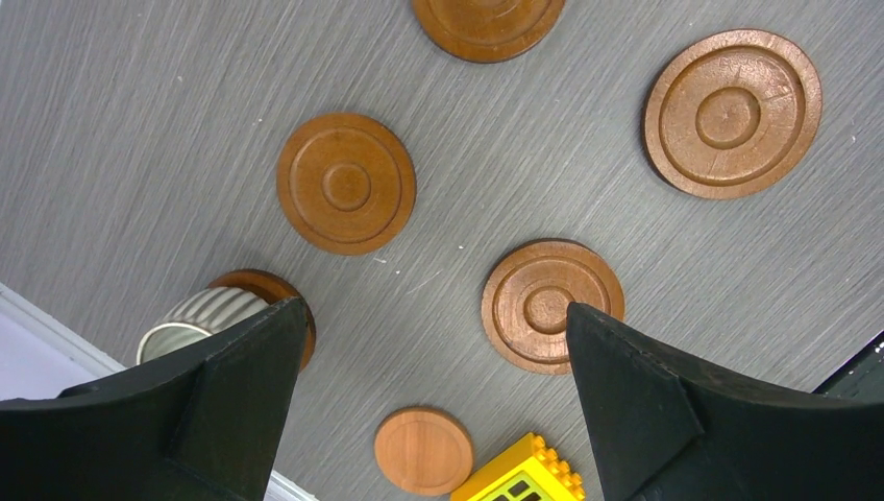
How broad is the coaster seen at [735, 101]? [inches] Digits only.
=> 4
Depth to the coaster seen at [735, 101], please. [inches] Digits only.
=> 12
